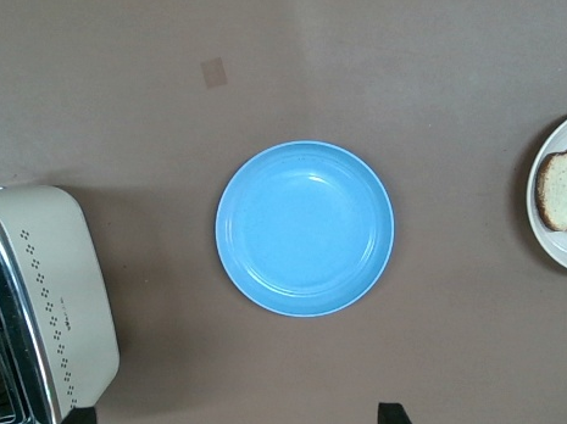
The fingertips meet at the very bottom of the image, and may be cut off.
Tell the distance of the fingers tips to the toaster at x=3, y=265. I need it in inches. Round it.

11 in.

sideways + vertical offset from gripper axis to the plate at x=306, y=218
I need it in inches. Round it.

Right by 2 in and up by 2 in.

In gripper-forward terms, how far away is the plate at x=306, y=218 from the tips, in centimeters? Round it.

38 cm.

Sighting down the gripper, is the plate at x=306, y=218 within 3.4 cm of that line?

No.

